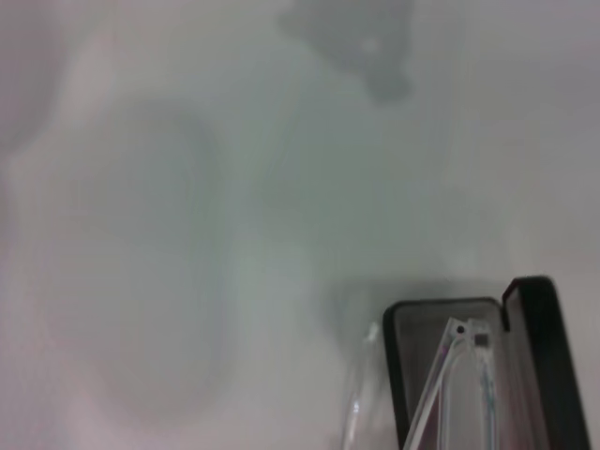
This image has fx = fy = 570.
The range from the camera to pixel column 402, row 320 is 28.5 centimeters.
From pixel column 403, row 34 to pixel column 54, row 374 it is 28.0 centimeters.
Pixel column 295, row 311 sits 28.8 centimeters from the camera.
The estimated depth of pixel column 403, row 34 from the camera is 36.5 centimeters.
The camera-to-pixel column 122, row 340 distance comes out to 26.5 centimeters.
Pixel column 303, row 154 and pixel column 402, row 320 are 10.7 centimeters apart.
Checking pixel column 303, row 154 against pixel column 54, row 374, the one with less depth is pixel column 54, row 374.
